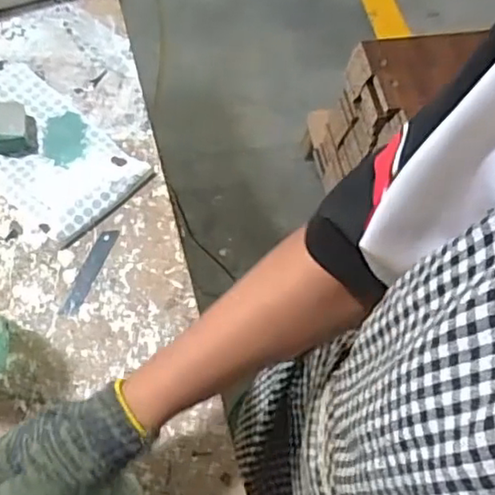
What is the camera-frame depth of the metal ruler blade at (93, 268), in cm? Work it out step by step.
Edge pixels: (111, 230), (65, 315)
Real size across the line of sight: about 9.3 cm
Size in pixels = sqrt((111 - 65)^2 + (315 - 230)^2) = 97 px
Focal length: about 590 px
Depth = focal length * real size / size in pixels = 590 * 9.3 / 97 = 56.6 cm
